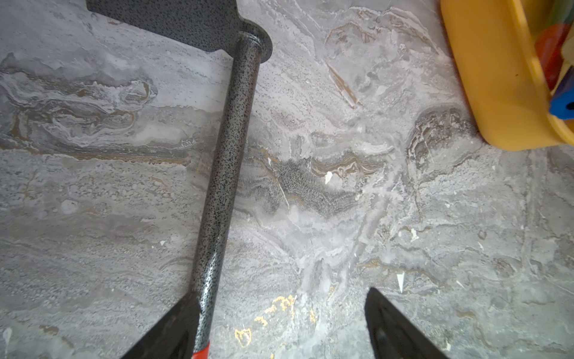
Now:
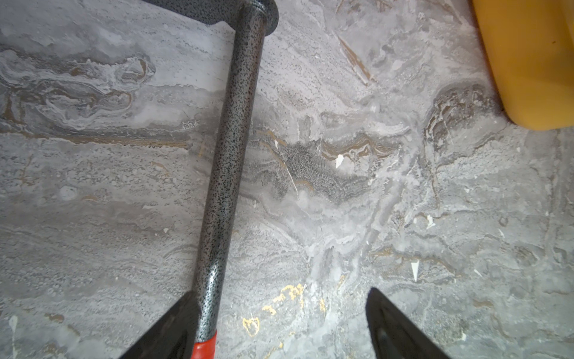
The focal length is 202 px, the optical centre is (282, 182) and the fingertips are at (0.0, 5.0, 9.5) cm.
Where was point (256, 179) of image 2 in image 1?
[250, 194]
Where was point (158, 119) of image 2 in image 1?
[158, 138]
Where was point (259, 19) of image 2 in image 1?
[254, 51]
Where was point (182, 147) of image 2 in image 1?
[180, 163]
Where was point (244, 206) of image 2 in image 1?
[238, 220]
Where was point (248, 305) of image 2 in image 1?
[240, 316]
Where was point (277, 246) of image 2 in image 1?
[269, 259]
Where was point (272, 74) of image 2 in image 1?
[266, 97]
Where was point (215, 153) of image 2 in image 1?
[212, 171]
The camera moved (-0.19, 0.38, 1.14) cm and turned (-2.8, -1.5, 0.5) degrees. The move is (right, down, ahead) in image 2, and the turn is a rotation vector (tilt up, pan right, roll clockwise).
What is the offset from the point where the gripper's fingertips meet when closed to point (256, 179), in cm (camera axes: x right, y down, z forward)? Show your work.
Match in image 1: (250, 194)
Lens distortion: small
With the camera's turn undone = (250, 194) rotated by (2.8, 1.5, -0.5) degrees = (256, 184)
Shift in y = 184 - 179 = 5 px, too small to triangulate
Estimated depth ~ 17.3 cm
Right of the camera = (x - centre x) * depth / focal length = (256 - 282) * 17.3 / 202 = -2.2 cm
Down from the camera = (y - centre y) * depth / focal length = (179 - 182) * 17.3 / 202 = -0.3 cm
From the fingertips = (right, down, depth) - fingertips = (-2.2, -0.3, 17.3) - (0.0, 5.0, 9.5) = (-2.2, -5.3, 7.8) cm
Between the fingers? no
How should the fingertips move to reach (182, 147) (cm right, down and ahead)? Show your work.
Match in image 1: (180, 163)
Lens distortion: small
With the camera's turn undone = (180, 163) rotated by (2.8, 1.5, -0.5) degrees = (186, 154)
Shift in y = 154 - 147 = 7 px, too small to triangulate
Estimated depth ~ 16.1 cm
Right of the camera = (x - centre x) * depth / focal length = (182 - 282) * 16.1 / 202 = -8.0 cm
Down from the camera = (y - centre y) * depth / focal length = (147 - 182) * 16.1 / 202 = -2.8 cm
From the fingertips = (right, down, depth) - fingertips = (-8.0, -2.8, 16.1) - (0.0, 5.0, 9.5) = (-8.0, -7.8, 6.6) cm
Between the fingers? no
